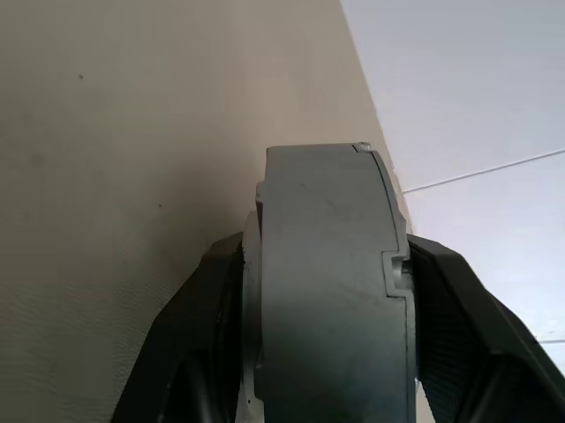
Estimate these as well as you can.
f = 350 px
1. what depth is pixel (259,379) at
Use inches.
The distance between the lens and pixel (259,379) is 2.5 inches.
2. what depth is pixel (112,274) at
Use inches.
The distance between the lens and pixel (112,274) is 3.4 inches.
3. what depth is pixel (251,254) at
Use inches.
The distance between the lens and pixel (251,254) is 3.2 inches.
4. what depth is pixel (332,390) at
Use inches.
The distance between the lens and pixel (332,390) is 2.5 inches.
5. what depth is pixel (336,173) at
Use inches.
The distance between the lens and pixel (336,173) is 3.3 inches.
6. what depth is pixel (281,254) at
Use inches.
The distance between the lens and pixel (281,254) is 2.7 inches.
